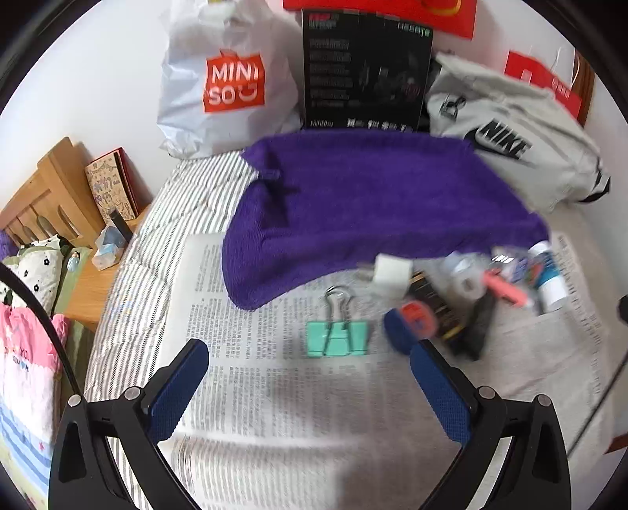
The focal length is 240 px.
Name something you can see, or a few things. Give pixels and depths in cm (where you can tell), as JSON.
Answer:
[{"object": "purple towel", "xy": [371, 197], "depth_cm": 25.6}, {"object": "wooden side table", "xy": [90, 285]}, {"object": "green binder clip", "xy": [336, 337], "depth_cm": 16.1}, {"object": "newspaper", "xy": [274, 393], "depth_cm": 14.9}, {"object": "black headset box", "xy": [366, 75], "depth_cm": 28.2}, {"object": "white Miniso bag", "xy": [227, 81], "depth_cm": 22.7}]

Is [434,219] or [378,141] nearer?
[434,219]

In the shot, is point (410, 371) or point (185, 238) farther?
point (185, 238)

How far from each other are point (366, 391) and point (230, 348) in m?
0.104

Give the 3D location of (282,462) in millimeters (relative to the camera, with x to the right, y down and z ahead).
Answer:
(-18, 120, 117)

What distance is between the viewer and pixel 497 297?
7.11 inches

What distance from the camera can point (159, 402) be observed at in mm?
61

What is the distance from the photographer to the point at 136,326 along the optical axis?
179 mm

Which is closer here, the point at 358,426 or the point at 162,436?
the point at 162,436

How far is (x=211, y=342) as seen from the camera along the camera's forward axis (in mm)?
171

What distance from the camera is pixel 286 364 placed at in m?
0.162

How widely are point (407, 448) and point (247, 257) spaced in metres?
0.176

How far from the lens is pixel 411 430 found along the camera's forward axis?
0.126 m

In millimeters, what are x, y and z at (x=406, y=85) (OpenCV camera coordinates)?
(160, -312, 288)

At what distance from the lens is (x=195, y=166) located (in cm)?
32.9

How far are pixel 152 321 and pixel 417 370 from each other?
21.2 cm

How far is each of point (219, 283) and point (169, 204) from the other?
0.544 ft

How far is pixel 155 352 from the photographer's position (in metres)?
0.165
